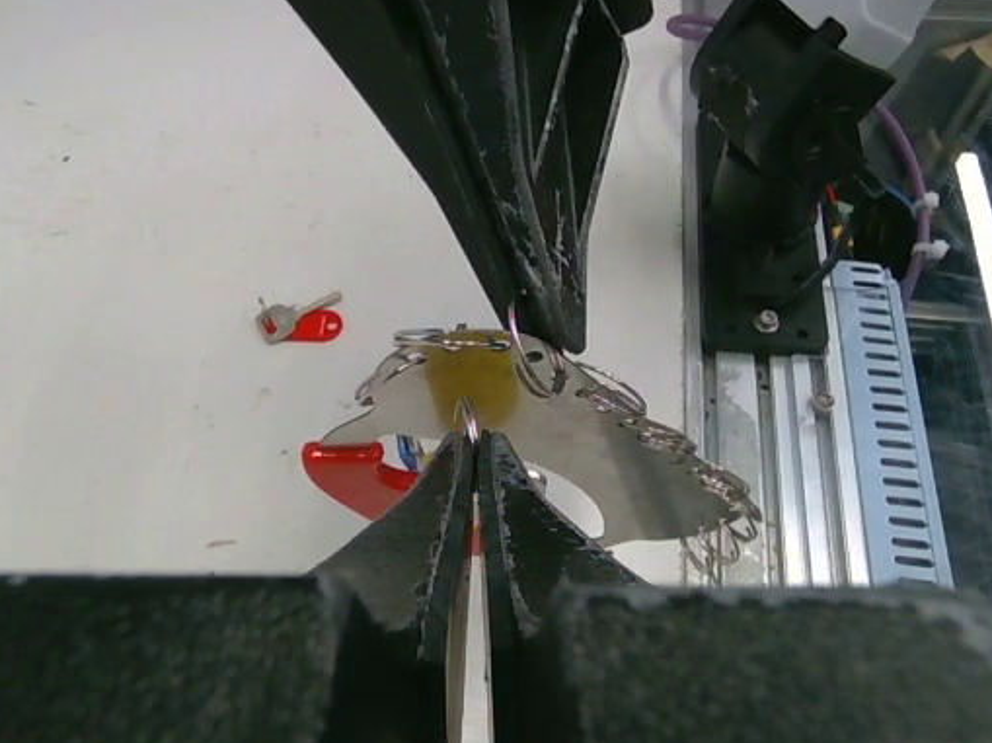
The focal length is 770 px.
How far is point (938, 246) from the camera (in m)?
0.459
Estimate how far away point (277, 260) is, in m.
0.490
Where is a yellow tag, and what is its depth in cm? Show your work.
Pixel: (476, 373)
Opposite edges: (428, 381), (517, 377)
Size in pixels = sqrt((517 - 428)**2 + (381 - 377)**2) = 89 px
Real size ~ 2.0 cm
Depth = focal length * real size / size in pixels = 770 * 2.0 / 89 = 17.3 cm
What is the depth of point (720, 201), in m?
0.454
